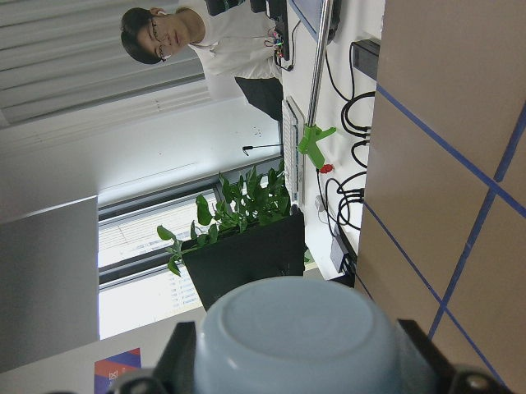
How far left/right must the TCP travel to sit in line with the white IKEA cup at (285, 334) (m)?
0.005 metres to the left
